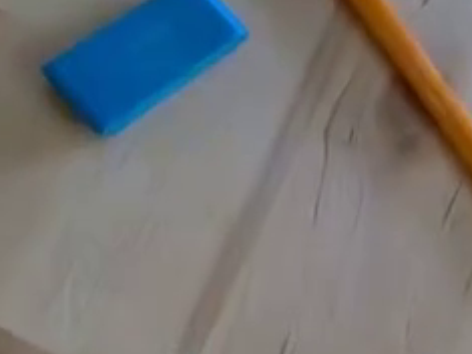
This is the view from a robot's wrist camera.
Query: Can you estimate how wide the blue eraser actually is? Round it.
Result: 0.02m
